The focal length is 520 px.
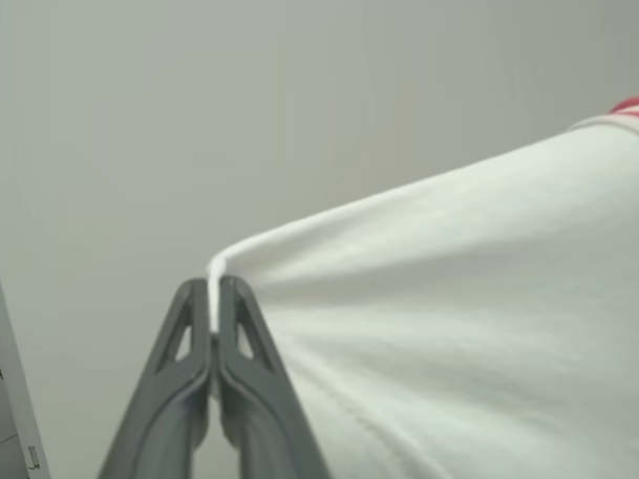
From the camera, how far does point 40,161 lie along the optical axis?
494 millimetres

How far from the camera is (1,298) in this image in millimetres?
520

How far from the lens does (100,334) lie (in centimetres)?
55.7

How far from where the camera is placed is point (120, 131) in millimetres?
505

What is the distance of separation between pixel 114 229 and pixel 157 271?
6.8 centimetres

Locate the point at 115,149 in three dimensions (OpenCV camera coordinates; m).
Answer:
(-0.210, -0.096, 0.508)

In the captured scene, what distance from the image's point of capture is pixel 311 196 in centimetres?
55.4

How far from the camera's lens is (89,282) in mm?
538

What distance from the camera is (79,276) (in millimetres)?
534

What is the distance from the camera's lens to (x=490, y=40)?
554 millimetres

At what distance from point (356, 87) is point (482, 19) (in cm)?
13.3

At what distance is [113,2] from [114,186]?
18.2 cm

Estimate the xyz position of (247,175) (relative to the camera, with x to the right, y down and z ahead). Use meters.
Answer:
(-0.076, -0.068, 0.540)

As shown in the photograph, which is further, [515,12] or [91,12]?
[515,12]

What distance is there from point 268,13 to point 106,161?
0.220 m

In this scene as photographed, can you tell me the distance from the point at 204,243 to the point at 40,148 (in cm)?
20.2

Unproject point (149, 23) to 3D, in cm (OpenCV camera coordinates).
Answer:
(-16.5, -21.5, 48.9)

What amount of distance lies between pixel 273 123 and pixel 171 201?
134 mm

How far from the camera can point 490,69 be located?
558 mm

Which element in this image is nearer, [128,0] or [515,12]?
[128,0]
